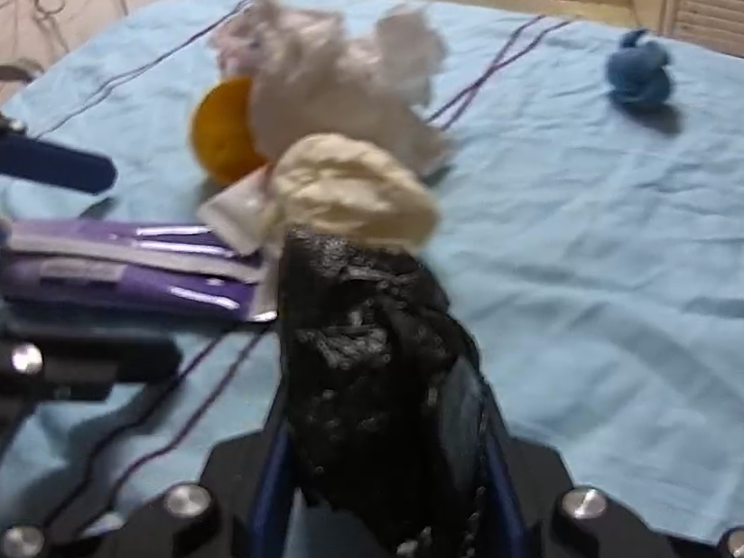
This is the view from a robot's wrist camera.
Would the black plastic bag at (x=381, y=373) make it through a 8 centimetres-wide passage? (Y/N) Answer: Y
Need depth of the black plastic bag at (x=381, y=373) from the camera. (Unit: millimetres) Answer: ~92 millimetres
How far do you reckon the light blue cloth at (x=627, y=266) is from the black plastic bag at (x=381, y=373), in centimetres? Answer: ~11.3 centimetres
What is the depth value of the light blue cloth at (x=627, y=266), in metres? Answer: ~0.170 metres
